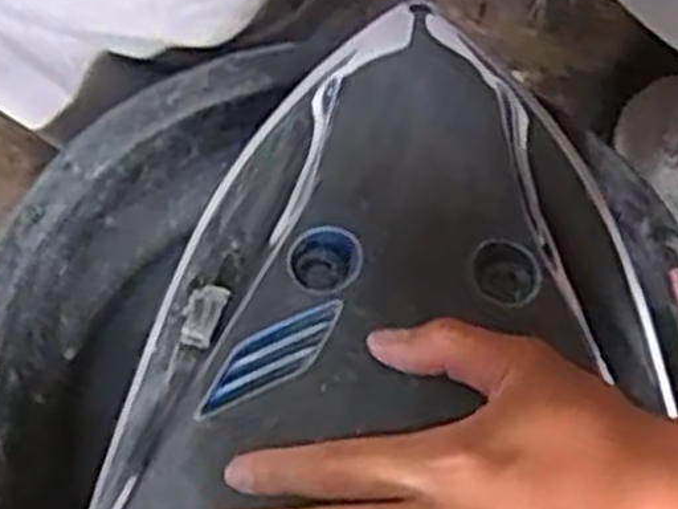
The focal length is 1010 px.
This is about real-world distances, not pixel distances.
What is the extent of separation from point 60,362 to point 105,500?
0.121m

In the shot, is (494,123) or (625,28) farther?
(625,28)

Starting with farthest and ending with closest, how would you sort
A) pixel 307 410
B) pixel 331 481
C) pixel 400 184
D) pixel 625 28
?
pixel 625 28, pixel 400 184, pixel 307 410, pixel 331 481

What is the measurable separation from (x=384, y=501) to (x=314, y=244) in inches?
4.84

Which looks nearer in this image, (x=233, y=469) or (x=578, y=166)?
(x=233, y=469)

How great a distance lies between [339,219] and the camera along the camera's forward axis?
419mm

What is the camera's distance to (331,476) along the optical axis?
34.8cm

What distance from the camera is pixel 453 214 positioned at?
1.404 feet

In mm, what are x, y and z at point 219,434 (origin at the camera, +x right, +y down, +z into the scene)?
(-46, 69, 385)

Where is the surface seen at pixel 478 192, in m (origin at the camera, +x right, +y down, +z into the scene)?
(0.059, -0.026, 0.434)

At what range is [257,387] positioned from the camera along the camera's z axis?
15.45 inches

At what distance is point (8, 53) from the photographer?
0.436m

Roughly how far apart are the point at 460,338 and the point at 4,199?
0.450 m

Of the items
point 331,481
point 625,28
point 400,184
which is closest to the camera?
point 331,481

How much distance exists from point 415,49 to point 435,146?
0.157 ft

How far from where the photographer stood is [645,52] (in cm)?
70.6

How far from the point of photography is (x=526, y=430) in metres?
0.349

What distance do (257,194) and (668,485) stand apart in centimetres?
20.3

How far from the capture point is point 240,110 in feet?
1.565

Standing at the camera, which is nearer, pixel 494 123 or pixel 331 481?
pixel 331 481

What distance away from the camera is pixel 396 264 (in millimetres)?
411

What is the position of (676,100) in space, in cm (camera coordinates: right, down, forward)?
(20.4, -9.2, 62.7)

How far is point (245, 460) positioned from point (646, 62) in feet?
1.531
